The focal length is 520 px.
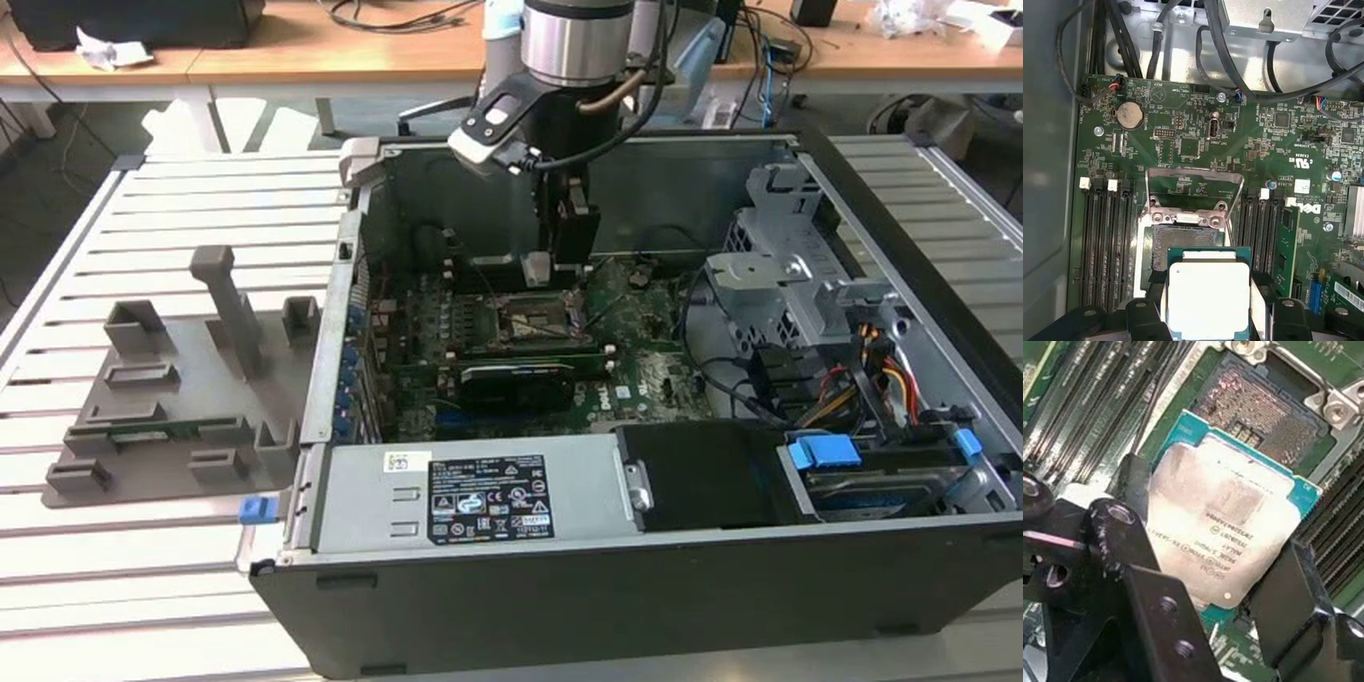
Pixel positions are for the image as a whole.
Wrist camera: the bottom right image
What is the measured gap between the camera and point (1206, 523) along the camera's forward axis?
147mm

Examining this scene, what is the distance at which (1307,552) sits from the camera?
0.152m

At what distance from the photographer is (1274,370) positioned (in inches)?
8.24

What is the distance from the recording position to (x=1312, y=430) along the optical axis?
217 millimetres

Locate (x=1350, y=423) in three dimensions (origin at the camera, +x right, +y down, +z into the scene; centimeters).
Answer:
(6.4, -3.6, 21.8)

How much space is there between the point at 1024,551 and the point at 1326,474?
0.511 ft

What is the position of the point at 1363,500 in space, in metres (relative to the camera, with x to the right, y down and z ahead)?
(0.073, -0.004, 0.228)

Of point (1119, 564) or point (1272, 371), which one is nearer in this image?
point (1119, 564)

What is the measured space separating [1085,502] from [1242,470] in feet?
0.144

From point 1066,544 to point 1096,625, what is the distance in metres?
0.020

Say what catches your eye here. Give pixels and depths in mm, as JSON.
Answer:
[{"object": "open socket", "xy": [1266, 408], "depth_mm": 214}, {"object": "cpu", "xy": [1238, 522], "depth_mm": 148}]

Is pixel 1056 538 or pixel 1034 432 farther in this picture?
pixel 1034 432

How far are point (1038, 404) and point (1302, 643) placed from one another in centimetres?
14.5

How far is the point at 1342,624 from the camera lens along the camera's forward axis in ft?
0.403

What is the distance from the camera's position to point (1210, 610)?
0.529 ft

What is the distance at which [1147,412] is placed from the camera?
0.216 metres

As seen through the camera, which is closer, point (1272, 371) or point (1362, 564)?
point (1272, 371)

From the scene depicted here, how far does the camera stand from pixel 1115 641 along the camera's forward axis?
0.091 m
